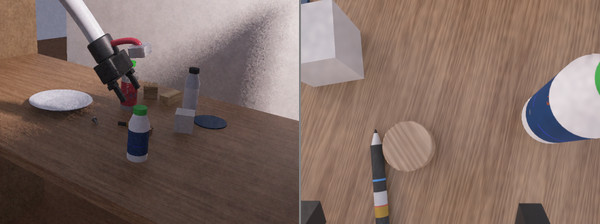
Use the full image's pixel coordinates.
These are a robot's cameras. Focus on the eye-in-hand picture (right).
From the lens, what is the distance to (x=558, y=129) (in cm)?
14.3

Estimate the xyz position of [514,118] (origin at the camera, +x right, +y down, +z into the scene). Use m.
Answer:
(0.057, 0.006, 0.207)

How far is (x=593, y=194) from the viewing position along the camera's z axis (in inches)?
7.56

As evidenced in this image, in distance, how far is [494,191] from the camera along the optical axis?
0.198 m

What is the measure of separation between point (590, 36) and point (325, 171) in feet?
0.890

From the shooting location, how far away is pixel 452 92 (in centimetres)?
21.5

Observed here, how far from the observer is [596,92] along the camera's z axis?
4.10 inches

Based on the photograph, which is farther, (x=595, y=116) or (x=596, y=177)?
(x=596, y=177)

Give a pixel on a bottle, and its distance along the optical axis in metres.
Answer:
(567, 104), 0.120 metres

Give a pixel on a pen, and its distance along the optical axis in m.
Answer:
(379, 181), 0.196 m

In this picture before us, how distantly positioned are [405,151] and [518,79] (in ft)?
0.386

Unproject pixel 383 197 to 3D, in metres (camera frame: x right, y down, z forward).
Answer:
(-0.056, 0.071, 0.194)

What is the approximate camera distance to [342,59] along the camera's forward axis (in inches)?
7.31

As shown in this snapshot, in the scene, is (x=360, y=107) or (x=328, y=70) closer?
(x=328, y=70)

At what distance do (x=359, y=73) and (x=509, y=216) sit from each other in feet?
0.595

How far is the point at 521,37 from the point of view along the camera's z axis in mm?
220

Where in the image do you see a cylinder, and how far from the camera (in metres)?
(408, 146), 0.188 metres

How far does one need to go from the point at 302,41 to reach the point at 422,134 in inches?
4.56

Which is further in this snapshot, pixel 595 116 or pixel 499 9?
pixel 499 9

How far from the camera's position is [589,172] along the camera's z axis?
0.195 meters

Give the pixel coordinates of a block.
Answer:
(329, 45)
